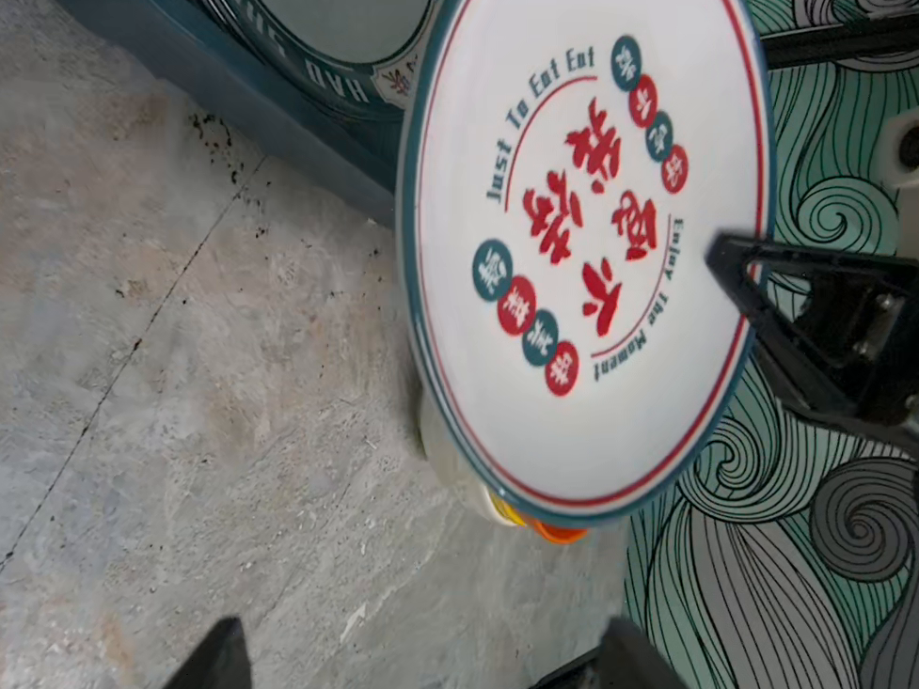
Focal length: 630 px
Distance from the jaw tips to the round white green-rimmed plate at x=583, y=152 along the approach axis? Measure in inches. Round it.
~6 in
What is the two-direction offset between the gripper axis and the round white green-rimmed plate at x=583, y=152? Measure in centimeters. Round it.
right: 6 cm and up: 3 cm
